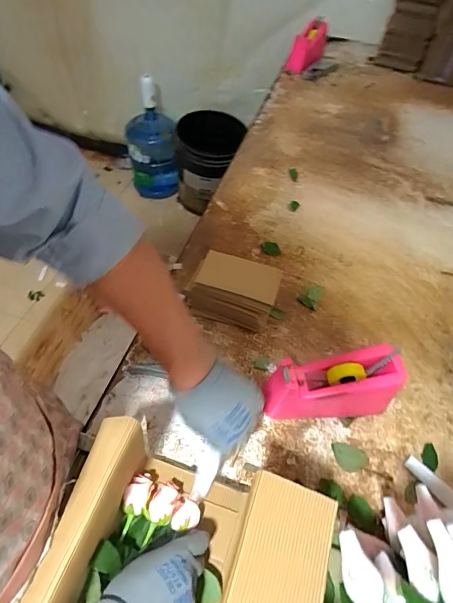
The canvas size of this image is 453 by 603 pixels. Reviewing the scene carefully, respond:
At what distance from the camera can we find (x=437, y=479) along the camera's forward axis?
55.3 centimetres

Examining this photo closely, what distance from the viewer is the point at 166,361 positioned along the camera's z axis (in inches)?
17.40

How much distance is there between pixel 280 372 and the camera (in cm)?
56.3

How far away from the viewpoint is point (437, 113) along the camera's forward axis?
113.3 cm

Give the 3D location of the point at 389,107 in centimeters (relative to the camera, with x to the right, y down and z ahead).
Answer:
(49.2, -58.7, 116.1)

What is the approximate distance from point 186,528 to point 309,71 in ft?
3.970

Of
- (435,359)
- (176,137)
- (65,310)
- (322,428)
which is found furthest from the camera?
(176,137)

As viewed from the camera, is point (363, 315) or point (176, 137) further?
point (176, 137)

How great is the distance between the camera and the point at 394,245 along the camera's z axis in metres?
0.835

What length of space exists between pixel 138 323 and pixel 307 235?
517 mm

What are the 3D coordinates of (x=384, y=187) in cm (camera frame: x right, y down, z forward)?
(38.6, -27.7, 93.3)

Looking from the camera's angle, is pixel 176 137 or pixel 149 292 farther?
pixel 176 137

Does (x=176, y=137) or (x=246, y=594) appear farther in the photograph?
(x=176, y=137)

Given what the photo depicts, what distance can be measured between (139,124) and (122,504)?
1.652 meters

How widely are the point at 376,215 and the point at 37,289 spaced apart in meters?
1.363

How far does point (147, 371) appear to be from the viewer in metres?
0.625

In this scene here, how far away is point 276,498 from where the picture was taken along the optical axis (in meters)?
0.393

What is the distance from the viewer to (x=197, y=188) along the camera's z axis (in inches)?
66.95

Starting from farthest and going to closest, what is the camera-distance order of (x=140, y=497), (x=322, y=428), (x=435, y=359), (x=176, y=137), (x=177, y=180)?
(x=177, y=180) → (x=176, y=137) → (x=435, y=359) → (x=322, y=428) → (x=140, y=497)

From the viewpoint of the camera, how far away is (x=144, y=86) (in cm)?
149.7

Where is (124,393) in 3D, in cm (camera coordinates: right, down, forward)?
(-16.2, 14.7, 60.9)

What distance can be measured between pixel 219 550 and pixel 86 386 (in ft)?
3.222

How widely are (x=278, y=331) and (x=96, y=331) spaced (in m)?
0.935
